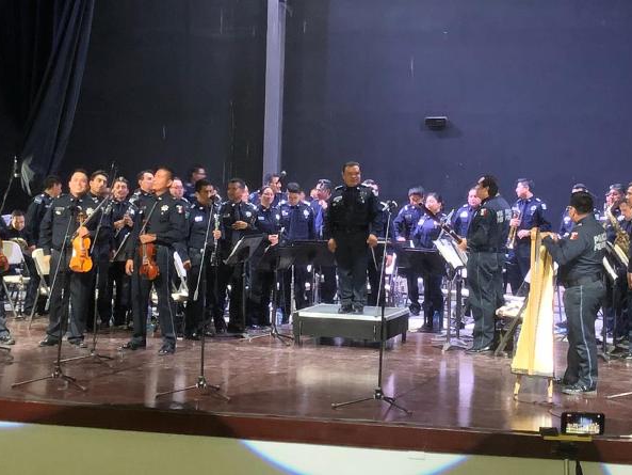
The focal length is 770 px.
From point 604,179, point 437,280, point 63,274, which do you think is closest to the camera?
point 63,274

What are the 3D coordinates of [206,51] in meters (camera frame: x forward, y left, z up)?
(13.78, 1.96, 3.32)

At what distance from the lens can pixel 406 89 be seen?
13275mm

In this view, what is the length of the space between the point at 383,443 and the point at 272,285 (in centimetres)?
500

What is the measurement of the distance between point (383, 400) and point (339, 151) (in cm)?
832

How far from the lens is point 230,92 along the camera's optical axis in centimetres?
1374

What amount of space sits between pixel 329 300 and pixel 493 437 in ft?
20.1

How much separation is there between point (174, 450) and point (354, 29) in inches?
390

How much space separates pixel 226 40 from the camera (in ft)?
45.1

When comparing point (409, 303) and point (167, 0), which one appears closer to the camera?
point (409, 303)

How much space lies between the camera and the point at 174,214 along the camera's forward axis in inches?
310

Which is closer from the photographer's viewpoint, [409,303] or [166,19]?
[409,303]

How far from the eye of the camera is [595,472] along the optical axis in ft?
15.3

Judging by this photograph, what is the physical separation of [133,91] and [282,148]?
2.87 meters

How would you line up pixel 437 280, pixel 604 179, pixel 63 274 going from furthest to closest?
pixel 604 179
pixel 437 280
pixel 63 274

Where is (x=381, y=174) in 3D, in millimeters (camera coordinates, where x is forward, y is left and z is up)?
(13411, -1141, 1103)

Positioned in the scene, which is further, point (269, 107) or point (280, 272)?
point (269, 107)

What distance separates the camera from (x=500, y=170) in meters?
12.8

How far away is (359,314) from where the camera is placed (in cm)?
819

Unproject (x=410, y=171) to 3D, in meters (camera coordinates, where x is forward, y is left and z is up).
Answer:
(13.26, -1.65, 1.15)

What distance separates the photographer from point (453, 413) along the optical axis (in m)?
5.44

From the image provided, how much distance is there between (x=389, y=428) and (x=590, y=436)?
1241 mm

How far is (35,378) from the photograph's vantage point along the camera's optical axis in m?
6.41
